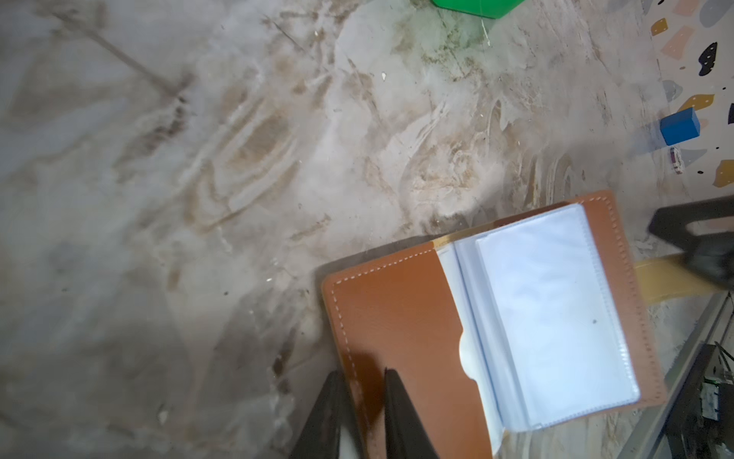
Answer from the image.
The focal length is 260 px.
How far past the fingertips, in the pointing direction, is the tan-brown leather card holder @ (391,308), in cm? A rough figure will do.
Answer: The forward distance from the fingertips along the tool axis to the tan-brown leather card holder @ (391,308) is 2 centimeters.
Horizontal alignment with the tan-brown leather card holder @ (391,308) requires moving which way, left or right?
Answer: From the hand's current position, the tan-brown leather card holder @ (391,308) is to the right.
